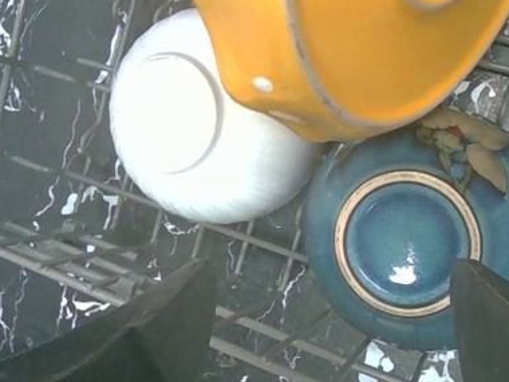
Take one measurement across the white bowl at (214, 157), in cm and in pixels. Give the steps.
Physical size ≈ 10.2 cm
Opposite edges: (126, 54), (270, 211)
Size in pixels = √((270 - 126)² + (211 - 54)²) = 213 px
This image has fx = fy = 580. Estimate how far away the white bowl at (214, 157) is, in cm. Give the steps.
Depth = focal length · physical size / size in pixels = 580 · 10.2 / 213 = 27.8 cm
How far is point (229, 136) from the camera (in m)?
0.269
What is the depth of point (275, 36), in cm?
15.1
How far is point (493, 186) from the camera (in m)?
0.238
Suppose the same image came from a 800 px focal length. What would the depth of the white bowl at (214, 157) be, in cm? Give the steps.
Depth = focal length · physical size / size in pixels = 800 · 10.2 / 213 = 38.3 cm
